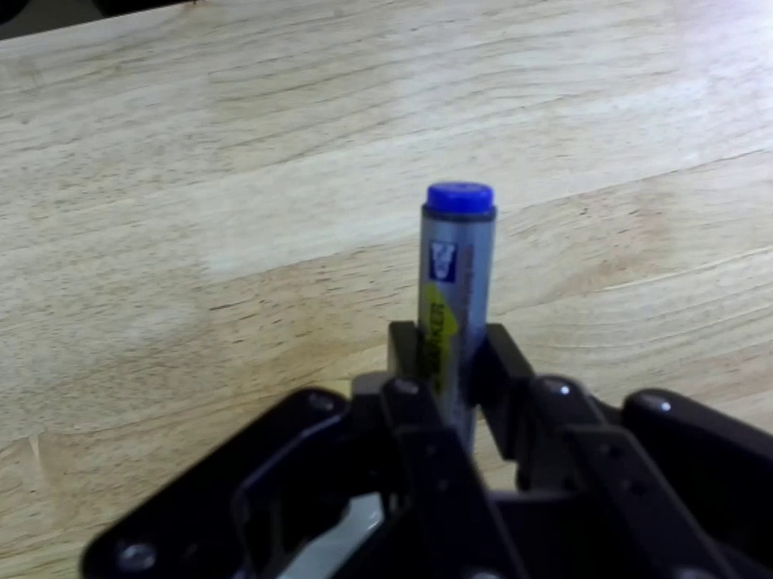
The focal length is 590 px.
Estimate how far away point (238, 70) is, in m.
0.298
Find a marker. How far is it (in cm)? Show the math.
Location: (457, 217)
Edge pixels: (419, 311), (486, 317)
Size in the image = sqrt((486 - 419)^2 + (317 - 311)^2) = 67 px
Actual size: about 1.8 cm
Depth = focal length * actual size / size in the image = 590 * 1.8 / 67 = 15.9 cm
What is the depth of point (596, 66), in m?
0.314
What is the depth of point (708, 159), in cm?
32.0
